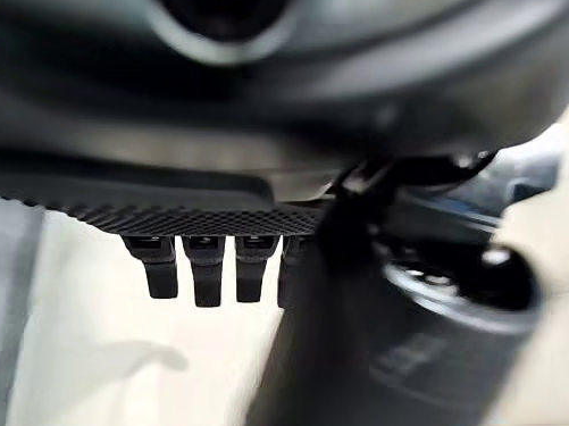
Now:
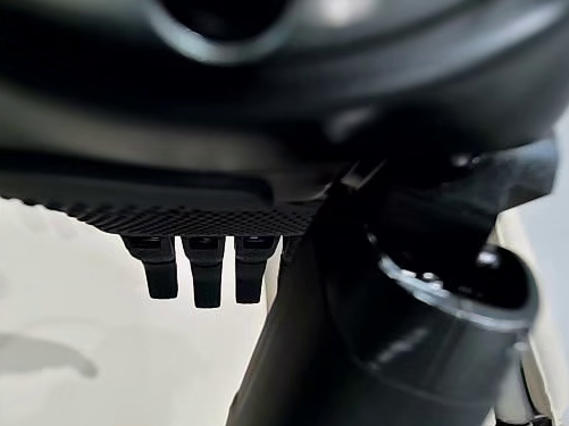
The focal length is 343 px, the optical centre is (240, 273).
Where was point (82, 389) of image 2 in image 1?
hidden
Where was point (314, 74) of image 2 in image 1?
on the gripper
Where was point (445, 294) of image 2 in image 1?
on the gripper
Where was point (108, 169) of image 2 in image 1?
on the gripper
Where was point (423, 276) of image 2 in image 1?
on the gripper
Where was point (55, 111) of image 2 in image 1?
on the gripper
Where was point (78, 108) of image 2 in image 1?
on the gripper
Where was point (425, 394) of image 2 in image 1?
on the gripper
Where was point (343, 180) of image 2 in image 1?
on the gripper
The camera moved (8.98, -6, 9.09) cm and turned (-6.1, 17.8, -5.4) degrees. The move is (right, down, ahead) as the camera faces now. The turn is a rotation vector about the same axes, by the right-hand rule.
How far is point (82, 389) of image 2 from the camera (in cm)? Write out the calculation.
Same point in image 1: hidden, so can't triangulate
Depth by eye: about 31.5 cm
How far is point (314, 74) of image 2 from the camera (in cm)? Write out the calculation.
Same point in image 1: it moves with the camera, so can't triangulate
Depth by eye: about 4.4 cm
